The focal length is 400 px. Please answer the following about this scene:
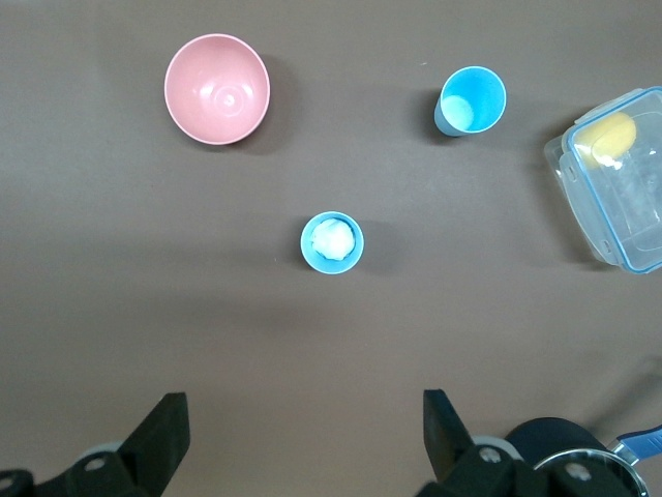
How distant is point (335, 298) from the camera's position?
576mm

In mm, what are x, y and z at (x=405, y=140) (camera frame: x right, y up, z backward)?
(99, 151, -549)

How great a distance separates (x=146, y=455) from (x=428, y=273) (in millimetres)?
490

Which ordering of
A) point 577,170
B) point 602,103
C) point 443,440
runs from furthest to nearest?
point 602,103
point 577,170
point 443,440

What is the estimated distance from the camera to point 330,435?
0.60m

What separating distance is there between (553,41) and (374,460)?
0.64 m

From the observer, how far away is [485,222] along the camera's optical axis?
0.56m

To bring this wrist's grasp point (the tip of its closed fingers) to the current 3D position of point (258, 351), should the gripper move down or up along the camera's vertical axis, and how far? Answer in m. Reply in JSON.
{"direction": "down", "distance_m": 0.089}

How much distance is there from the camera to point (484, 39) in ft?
1.74

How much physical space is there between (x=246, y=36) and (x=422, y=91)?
0.822 feet

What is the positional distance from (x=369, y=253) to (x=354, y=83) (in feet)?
0.77

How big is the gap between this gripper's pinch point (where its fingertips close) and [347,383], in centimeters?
44.7

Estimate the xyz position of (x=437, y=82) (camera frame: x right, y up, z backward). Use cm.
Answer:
(14.0, 22.7, -54.0)

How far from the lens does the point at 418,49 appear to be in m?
0.54

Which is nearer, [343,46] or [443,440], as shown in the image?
[443,440]

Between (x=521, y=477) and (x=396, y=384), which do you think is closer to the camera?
(x=521, y=477)

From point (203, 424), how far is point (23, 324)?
0.31m

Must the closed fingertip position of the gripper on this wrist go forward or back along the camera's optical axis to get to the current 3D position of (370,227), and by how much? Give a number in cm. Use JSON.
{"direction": "forward", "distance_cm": 40.0}

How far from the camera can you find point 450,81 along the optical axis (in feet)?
1.54

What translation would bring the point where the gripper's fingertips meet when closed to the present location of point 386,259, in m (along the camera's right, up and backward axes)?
(0.085, 0.047, -0.404)

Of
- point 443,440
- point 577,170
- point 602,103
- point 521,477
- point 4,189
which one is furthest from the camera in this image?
point 4,189

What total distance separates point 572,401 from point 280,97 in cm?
60.4

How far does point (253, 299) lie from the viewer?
579 mm

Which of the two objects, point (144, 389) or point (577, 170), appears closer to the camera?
point (577, 170)

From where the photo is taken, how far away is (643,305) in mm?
563

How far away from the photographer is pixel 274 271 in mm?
574

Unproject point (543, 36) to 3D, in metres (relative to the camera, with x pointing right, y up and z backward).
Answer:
(0.280, 0.285, -0.529)
